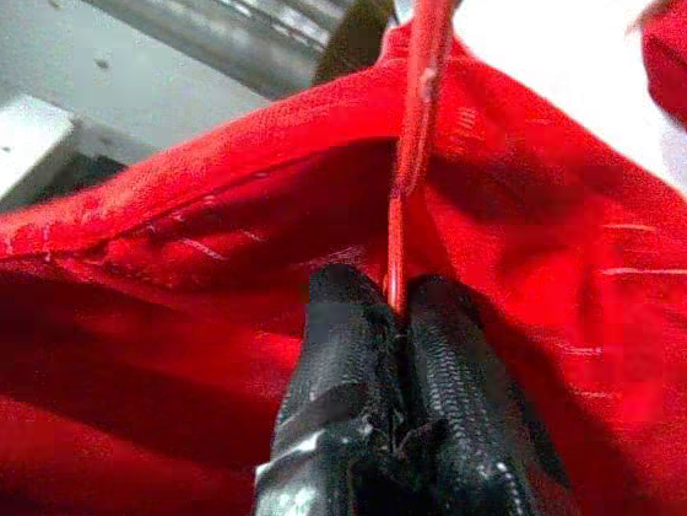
Say which is nearer to the lens: point (640, 92) or point (360, 252).
A: point (640, 92) B: point (360, 252)
B
Point (326, 111) closer than 7cm to the lens?
A: Yes B: No
B
Could you estimate how far point (204, 332) is from the camera?
A: 5.5cm B: 12.0cm
B
depth check: point (501, 366) beyond point (194, 207)?
A: No B: Yes
A
What's the camera's distance to point (429, 280)?
A: 15.7cm B: 4.5cm C: 8.4cm D: 2.4cm
C
Give the 3D distance separating point (429, 280) and point (204, 332).
A: 4.1cm B: 6.2cm C: 9.4cm
B
